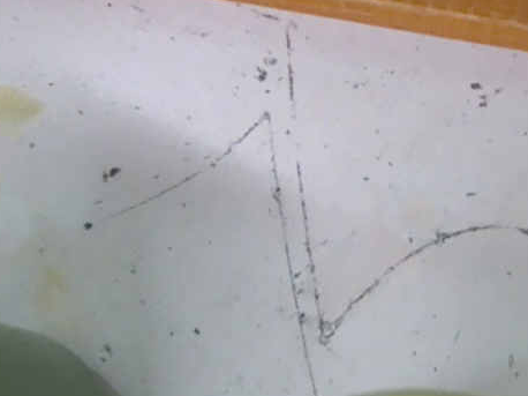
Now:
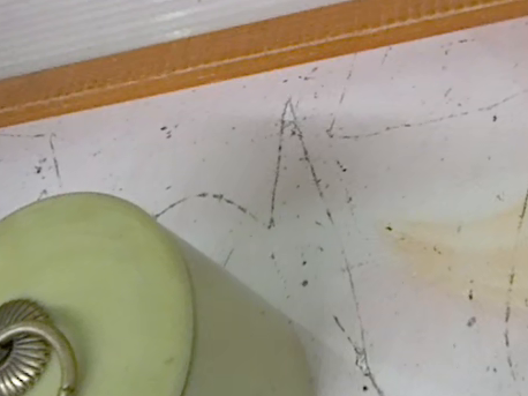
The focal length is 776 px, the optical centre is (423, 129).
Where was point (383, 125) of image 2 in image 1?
out of view
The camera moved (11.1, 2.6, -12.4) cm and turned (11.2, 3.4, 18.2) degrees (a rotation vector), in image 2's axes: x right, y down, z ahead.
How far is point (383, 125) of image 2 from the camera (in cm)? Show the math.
Match in image 1: out of view, so can't triangulate
Estimated depth ≈ 29.2 cm
